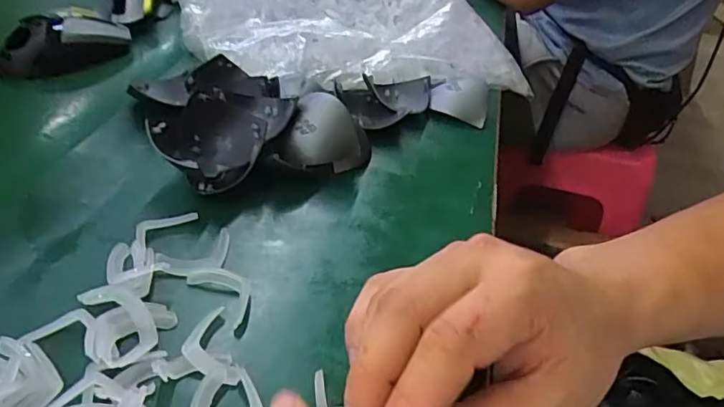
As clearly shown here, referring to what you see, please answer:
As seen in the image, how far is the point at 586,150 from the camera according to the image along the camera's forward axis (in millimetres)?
965

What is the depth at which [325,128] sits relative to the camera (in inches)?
15.44

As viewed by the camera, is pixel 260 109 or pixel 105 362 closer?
pixel 105 362

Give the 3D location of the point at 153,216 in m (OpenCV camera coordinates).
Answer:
(-0.127, 0.008, 0.342)

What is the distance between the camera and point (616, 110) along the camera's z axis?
904mm

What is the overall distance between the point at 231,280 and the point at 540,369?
0.17 meters

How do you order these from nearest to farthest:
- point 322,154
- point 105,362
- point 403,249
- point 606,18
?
point 105,362
point 403,249
point 322,154
point 606,18

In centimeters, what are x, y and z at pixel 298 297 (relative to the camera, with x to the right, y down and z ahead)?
(-3.6, 5.3, 31.8)

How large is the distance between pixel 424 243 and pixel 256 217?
0.11m

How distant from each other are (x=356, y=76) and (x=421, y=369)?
0.36 meters

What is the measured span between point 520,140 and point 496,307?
0.75 metres

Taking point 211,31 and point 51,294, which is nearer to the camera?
point 51,294

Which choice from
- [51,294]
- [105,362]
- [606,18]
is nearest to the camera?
[105,362]

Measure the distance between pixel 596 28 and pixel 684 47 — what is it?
0.13 m

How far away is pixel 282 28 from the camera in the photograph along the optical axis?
1.647ft

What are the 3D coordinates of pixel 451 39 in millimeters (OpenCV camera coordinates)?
(90, -165, 565)

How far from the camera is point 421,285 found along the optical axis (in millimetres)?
230

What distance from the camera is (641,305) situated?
272mm

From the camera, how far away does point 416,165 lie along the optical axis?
0.43m

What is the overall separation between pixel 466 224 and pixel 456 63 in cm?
21.9

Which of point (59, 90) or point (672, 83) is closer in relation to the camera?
point (59, 90)

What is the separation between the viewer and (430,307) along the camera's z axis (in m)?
0.22

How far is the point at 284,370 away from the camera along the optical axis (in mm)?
278
